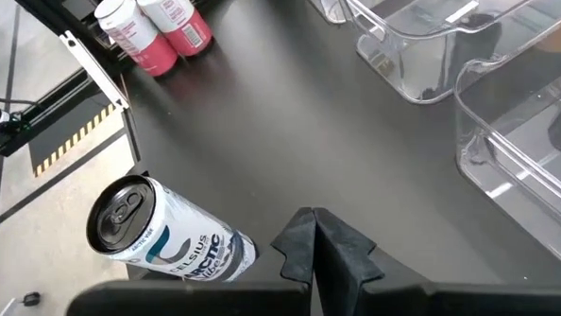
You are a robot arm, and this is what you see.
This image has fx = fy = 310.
**Question:** Which is nearer to the camera, would you say: the surface at x=373, y=179 or the surface at x=191, y=246?
**Answer:** The surface at x=191, y=246

**Question:** Which is nearer to the camera, would you say: the surface at x=169, y=10 or the surface at x=85, y=180?
**Answer:** The surface at x=169, y=10

**Question:** Which is nearer to the camera, would you say: the surface at x=433, y=221 or the surface at x=82, y=122?
**Answer:** The surface at x=433, y=221

**Question:** How far does the surface at x=83, y=250 lie from the point of view of this shot, in meters?
**Answer:** ~1.446 m

